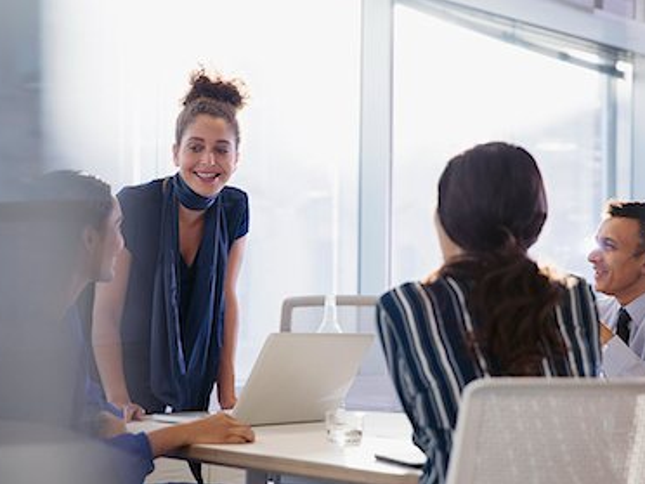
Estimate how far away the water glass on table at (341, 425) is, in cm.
314.9
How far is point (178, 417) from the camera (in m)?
3.50
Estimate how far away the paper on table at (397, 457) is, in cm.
296.2
